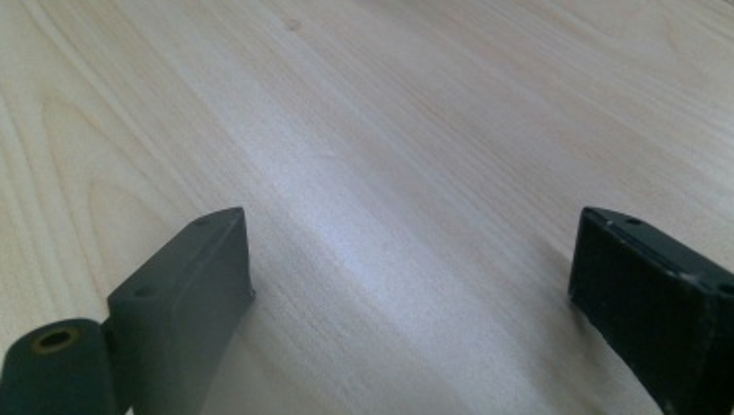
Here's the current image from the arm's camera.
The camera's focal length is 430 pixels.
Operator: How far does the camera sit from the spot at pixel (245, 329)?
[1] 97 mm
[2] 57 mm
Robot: 1
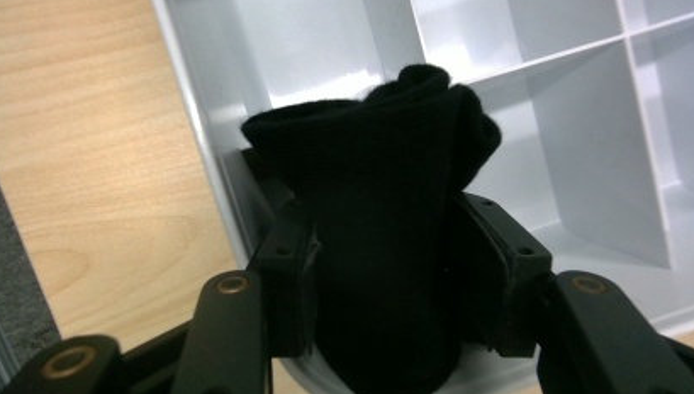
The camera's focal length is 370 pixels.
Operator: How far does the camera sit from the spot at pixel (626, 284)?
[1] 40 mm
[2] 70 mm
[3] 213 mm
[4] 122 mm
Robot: 4
